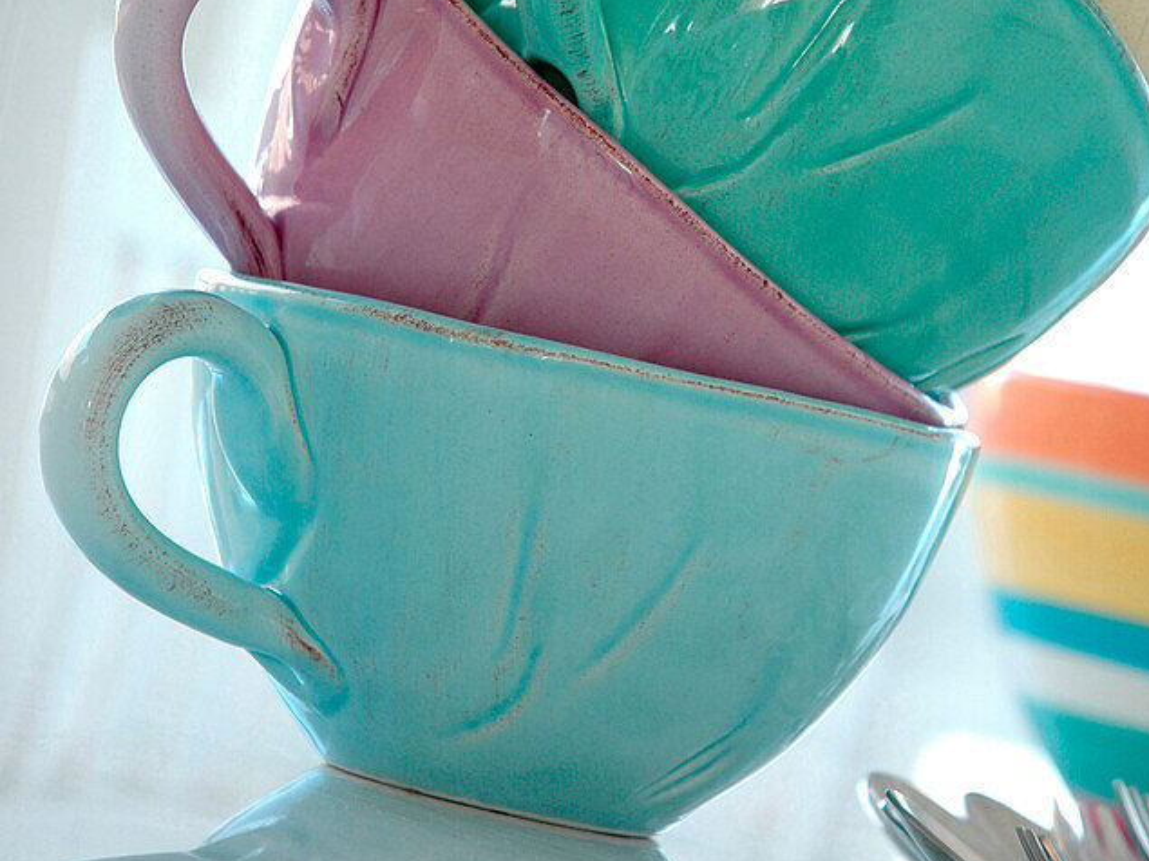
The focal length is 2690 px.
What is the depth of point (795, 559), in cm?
40.5
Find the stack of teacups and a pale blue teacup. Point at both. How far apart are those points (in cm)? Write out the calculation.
Stack of teacups: at (608, 268), depth ≈ 39.6 cm
Pale blue teacup: at (503, 545), depth ≈ 39.5 cm
Difference in the image plane ≈ 4.3 cm
Depth difference = 39.6 - 39.5 = 0.1 cm
Total distance = sqrt(difference in the image plane^2 + depth difference^2) = sqrt(4.3^2 + 0.1^2) = 4.3 cm
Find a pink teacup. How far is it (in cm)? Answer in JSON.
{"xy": [449, 167], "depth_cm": 39.8}
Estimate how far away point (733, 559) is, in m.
0.400
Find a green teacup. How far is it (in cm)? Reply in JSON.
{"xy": [804, 28], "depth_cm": 40.7}
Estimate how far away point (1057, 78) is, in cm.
41.2
